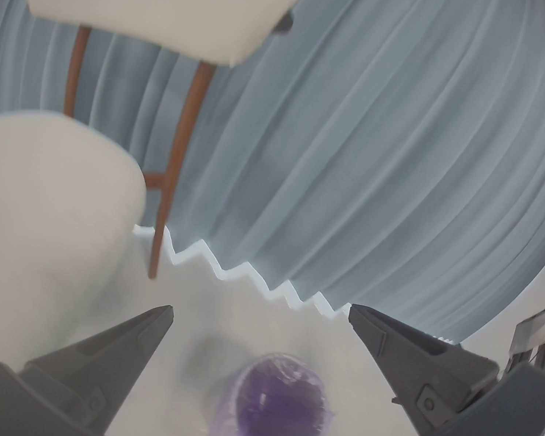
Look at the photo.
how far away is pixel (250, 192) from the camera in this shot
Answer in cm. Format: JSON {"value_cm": 53.8}
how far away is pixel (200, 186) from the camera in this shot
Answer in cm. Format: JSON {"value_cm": 46.3}
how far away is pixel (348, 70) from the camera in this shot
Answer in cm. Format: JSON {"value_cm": 35.7}
